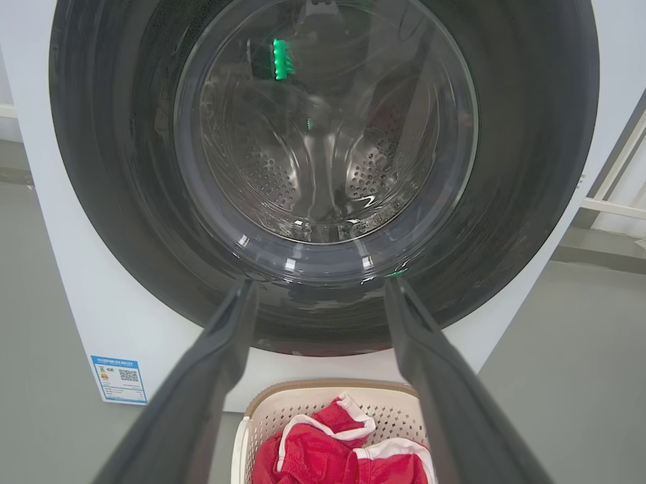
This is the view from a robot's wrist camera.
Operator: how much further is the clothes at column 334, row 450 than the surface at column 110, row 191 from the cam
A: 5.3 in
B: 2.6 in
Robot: A: 5.3 in
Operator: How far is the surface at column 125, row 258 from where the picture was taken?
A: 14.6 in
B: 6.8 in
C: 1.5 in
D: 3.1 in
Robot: A: 14.6 in
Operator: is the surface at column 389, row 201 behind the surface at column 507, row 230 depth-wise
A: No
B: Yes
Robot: B: Yes
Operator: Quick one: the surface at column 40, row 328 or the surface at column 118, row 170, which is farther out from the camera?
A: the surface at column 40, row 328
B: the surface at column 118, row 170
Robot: A: the surface at column 40, row 328
